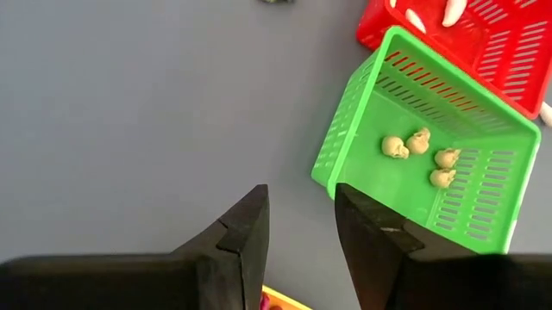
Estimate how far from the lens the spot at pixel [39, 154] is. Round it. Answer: 16 centimeters
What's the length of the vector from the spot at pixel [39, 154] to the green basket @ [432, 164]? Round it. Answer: 29 centimeters
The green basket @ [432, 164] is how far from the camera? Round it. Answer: 25 centimeters
